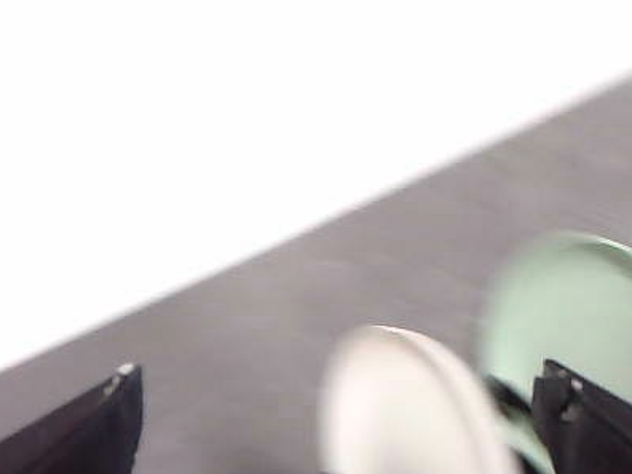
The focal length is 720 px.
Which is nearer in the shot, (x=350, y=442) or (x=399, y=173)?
(x=350, y=442)

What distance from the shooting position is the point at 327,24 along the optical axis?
2.761ft

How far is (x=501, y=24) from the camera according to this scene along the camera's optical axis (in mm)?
953

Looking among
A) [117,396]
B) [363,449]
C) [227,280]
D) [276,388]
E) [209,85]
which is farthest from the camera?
[227,280]

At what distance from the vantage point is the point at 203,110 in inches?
32.25

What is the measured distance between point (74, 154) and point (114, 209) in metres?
0.08

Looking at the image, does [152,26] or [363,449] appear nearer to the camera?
[363,449]

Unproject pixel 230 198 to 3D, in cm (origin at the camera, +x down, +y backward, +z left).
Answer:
(-4.7, -88.4, 10.4)

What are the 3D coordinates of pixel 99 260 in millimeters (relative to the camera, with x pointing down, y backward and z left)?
(28, -841, 248)

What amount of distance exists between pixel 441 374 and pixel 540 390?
32.8 cm

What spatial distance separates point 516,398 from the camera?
576mm

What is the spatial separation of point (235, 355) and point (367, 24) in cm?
41.7

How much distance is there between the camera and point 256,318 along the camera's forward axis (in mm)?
825

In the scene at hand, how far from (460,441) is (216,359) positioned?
1.223ft

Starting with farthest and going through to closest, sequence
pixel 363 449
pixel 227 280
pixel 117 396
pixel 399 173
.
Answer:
pixel 399 173 > pixel 227 280 > pixel 363 449 > pixel 117 396

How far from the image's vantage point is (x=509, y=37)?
3.177ft

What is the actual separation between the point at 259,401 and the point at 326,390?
2.67 inches

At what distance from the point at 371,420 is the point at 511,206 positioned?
1.431 ft

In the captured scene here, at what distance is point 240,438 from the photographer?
68.7cm

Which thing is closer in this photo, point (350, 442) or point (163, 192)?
point (350, 442)

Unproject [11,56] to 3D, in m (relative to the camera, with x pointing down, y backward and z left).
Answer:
(-0.173, -0.709, 0.291)

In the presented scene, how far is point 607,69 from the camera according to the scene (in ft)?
3.55

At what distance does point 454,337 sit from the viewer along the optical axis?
73.3 centimetres
